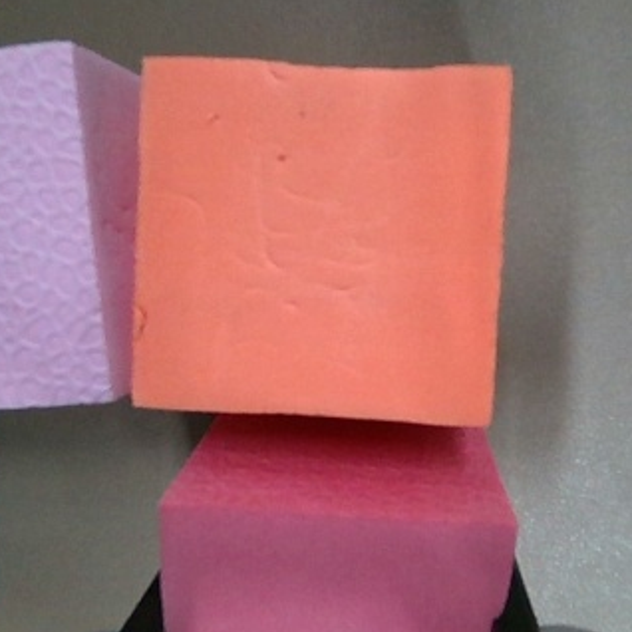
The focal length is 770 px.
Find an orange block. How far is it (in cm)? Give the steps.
Pixel: (318, 223)
Opposite edges: (137, 235), (502, 246)
Apparent size = √((502 - 137)² + (246 - 235)²) = 365 px
True size ≈ 6.0 cm
Depth = focal length × true size / apparent size = 770 × 6.0 / 365 = 12.7 cm
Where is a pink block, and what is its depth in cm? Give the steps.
Pixel: (336, 551)
Opposite edges: (163, 593), (503, 596)
Apparent size = √((503 - 163)² + (596 - 593)²) = 340 px
True size ≈ 5.3 cm
Depth = focal length × true size / apparent size = 770 × 5.3 / 340 = 12.0 cm
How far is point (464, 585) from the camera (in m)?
0.119
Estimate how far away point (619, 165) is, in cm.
17.9
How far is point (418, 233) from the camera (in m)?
0.125
